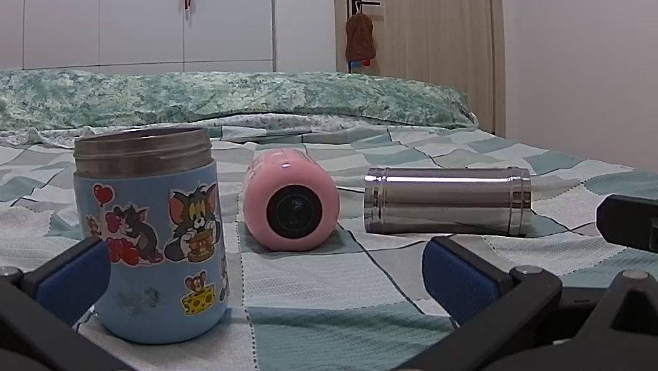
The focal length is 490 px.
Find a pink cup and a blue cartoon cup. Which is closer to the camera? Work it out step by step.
Pink cup: pixel (289, 196), depth ~ 40.0 cm
Blue cartoon cup: pixel (147, 187), depth ~ 23.8 cm
Depths: 23.8 < 40.0
Closer to the camera: blue cartoon cup
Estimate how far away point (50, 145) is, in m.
1.037
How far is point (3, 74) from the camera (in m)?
1.353
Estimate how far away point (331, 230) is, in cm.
41.3
